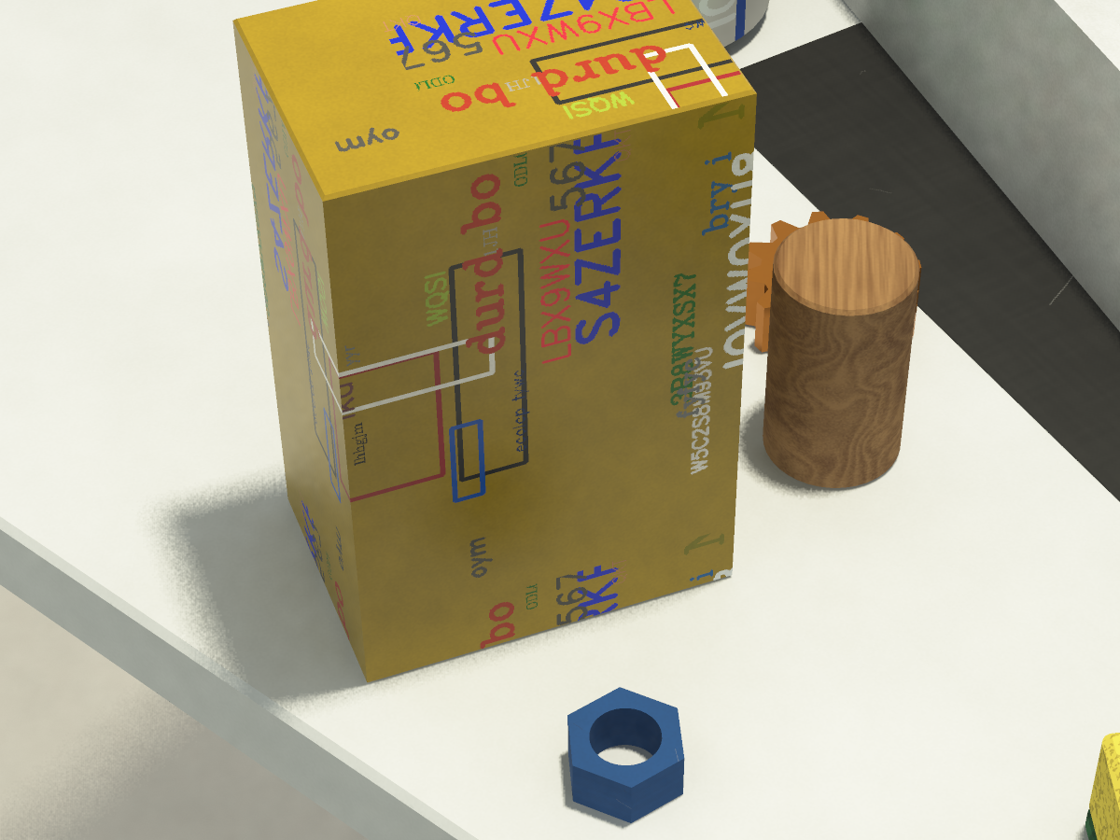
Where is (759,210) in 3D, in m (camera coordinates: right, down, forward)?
(0.057, -0.060, 0.781)

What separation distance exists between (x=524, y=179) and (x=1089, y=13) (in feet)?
0.722

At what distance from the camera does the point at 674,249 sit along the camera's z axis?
0.597m

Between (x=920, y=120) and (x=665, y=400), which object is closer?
(x=665, y=400)

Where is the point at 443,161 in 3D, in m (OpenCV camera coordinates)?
(-0.024, -0.053, 0.558)

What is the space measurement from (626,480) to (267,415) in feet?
0.410

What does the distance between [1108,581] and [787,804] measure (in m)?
0.108

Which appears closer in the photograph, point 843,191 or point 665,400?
point 665,400

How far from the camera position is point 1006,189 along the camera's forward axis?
0.782 meters

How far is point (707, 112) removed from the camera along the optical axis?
57.3 centimetres

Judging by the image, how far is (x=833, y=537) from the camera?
69.1cm

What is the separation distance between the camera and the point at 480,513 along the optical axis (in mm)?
631

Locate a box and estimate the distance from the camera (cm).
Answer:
[501, 305], 58.9 cm

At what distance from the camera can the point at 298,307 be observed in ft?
2.005

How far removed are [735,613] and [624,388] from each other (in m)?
0.081

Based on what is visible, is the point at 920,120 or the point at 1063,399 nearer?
the point at 1063,399

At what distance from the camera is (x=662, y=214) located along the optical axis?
0.588m

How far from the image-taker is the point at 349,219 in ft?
1.827
